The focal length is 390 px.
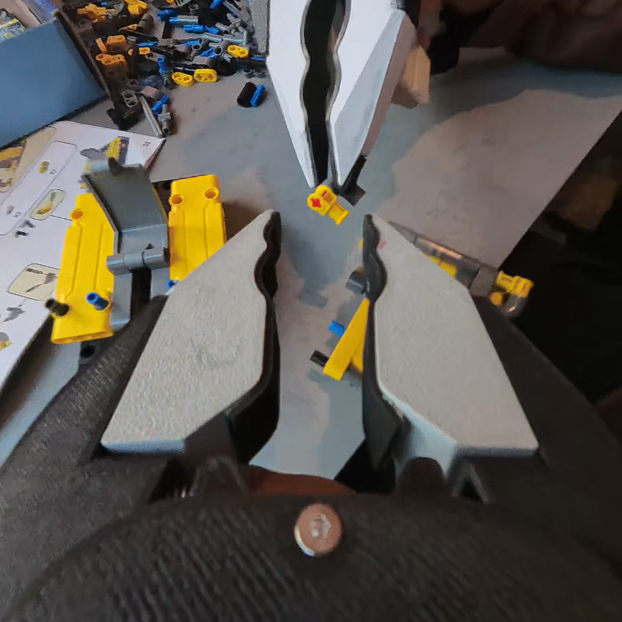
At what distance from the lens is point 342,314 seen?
197mm

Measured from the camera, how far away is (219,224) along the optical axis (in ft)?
0.59

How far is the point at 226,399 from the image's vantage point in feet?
0.24

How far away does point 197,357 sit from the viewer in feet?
0.27

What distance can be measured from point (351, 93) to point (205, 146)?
0.445 feet

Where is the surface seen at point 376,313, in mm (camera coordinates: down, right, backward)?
(0, 15, -91)

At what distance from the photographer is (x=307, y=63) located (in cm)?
14.4

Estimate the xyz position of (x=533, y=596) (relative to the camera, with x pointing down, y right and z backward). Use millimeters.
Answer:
(31, 25, -49)

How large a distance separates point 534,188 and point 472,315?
6.78 inches

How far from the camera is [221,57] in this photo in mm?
253

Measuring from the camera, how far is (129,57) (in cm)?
26.4

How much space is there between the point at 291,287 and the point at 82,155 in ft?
0.53

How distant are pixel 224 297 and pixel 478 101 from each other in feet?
0.78

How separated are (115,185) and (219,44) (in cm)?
16.8

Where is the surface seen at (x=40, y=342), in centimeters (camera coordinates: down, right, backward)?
(1.3, -13.1, -20.0)

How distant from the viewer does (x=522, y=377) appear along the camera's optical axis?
0.08 meters

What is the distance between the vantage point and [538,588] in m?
0.05

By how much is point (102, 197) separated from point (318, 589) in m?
0.17
